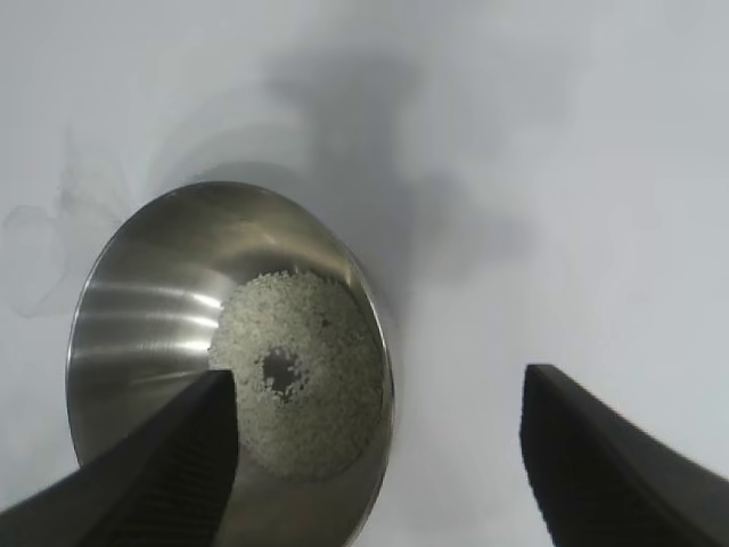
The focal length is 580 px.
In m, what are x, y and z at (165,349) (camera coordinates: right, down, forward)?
(-0.126, 0.055, 0.363)

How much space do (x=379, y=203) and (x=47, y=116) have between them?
30.6cm

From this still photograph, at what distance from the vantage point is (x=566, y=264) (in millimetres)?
327

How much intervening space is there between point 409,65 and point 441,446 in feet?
0.770

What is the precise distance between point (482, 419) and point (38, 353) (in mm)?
348

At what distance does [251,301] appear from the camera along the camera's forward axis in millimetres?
384

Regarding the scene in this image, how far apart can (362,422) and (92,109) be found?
1.073ft

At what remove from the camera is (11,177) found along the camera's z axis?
0.492m

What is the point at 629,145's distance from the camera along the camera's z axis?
0.323 meters

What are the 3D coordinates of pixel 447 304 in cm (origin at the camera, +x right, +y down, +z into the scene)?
(4.7, 2.6, 34.7)

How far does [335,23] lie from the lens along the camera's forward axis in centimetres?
39.6

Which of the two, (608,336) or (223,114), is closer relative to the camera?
(608,336)

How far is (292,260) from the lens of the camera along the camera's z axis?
0.377m

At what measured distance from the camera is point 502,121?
0.348m

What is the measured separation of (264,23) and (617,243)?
28.0 centimetres

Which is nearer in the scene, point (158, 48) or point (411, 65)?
point (411, 65)

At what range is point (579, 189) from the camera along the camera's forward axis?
0.329 metres

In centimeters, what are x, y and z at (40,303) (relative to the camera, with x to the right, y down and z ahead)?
(-25.9, 3.4, 46.6)

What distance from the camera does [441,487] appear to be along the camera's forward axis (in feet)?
1.106

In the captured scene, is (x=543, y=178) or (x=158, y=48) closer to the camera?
(x=543, y=178)

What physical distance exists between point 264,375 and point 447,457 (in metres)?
0.126
